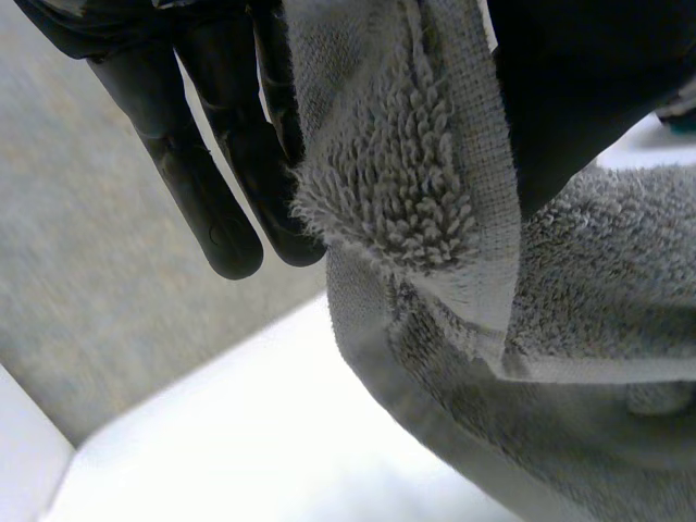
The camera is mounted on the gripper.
> What's the camera depth reading for pixel x=122, y=426?
About 64.1 centimetres
> What's the camera depth reading for pixel x=114, y=434?
About 63.0 centimetres
> What's the camera depth reading for pixel x=92, y=330?
About 65.5 centimetres
> What's the camera depth reading for pixel x=244, y=473?
About 40.4 centimetres
> What's the camera depth reading for pixel x=103, y=383?
About 67.2 centimetres
> What's the camera depth reading for pixel x=26, y=49?
About 57.1 centimetres
> How far apart, point to point, are pixel x=92, y=330 and pixel x=244, y=473?
About 40.0 centimetres
